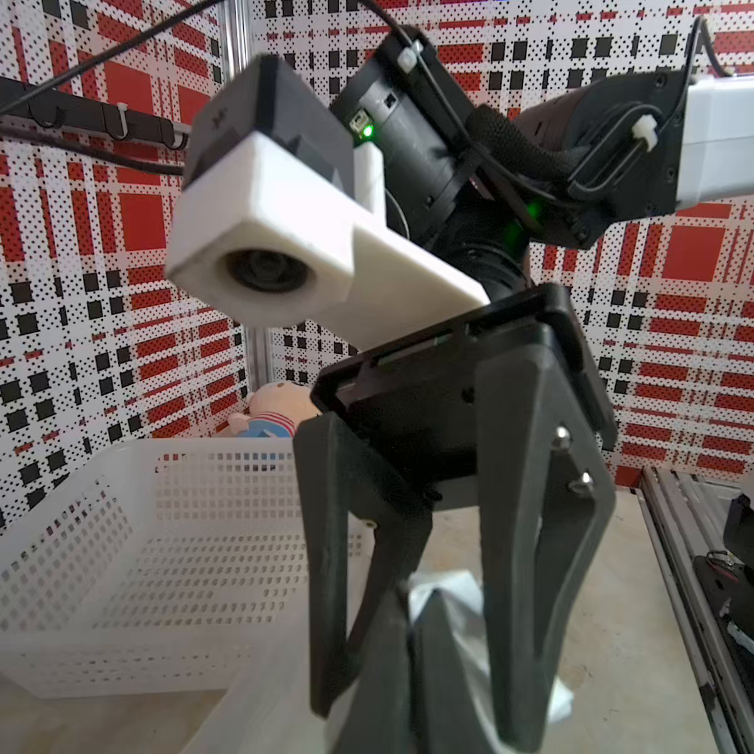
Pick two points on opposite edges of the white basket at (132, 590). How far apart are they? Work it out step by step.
Real span ≈ 23.9 cm
Edge pixels: (105, 450), (117, 693)
Span in pixels = √((117 - 105)² + (693 - 450)²) = 243 px
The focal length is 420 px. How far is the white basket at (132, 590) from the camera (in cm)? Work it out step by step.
Distance = focal length · real span / span in pixels = 420 · 23.9 / 243 = 41.3 cm
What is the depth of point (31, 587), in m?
0.368
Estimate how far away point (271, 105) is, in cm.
8.7
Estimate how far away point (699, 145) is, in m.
0.200
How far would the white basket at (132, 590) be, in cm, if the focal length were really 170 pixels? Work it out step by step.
Distance = focal length · real span / span in pixels = 170 · 23.9 / 243 = 16.7 cm
